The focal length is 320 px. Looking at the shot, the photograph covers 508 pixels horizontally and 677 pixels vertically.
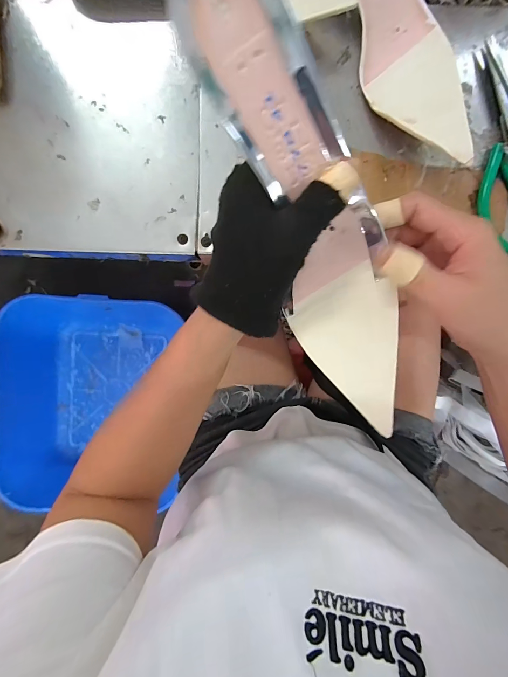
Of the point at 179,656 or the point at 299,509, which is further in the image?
the point at 299,509

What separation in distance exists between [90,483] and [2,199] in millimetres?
277

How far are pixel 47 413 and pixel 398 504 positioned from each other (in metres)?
1.103

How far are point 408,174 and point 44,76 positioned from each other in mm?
353

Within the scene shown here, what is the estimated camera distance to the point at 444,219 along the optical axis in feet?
0.605

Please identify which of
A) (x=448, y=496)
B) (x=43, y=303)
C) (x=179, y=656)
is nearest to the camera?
(x=179, y=656)

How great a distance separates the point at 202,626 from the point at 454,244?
0.238 metres

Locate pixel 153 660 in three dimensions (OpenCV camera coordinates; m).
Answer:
(-0.041, 0.132, 0.140)

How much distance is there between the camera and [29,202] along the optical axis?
1.027 feet

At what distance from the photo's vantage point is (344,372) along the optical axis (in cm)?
22.4

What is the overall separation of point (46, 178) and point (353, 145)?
296 mm

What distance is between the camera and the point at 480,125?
0.926 feet

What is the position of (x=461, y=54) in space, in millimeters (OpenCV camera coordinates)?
(195, -267, 277)

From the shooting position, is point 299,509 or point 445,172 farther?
point 445,172

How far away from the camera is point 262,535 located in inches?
7.21

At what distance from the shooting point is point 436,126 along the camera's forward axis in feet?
0.839

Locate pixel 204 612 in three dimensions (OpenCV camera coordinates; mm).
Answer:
(-22, 125, 154)

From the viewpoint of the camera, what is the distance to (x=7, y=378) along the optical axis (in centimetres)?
92.5

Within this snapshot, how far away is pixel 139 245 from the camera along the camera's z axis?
31.3cm

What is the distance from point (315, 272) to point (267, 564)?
6.78 inches

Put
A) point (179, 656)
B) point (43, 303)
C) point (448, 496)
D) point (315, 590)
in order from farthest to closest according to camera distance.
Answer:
point (448, 496), point (43, 303), point (315, 590), point (179, 656)

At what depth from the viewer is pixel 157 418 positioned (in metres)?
0.242

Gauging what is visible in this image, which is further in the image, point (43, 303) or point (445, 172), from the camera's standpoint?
point (43, 303)
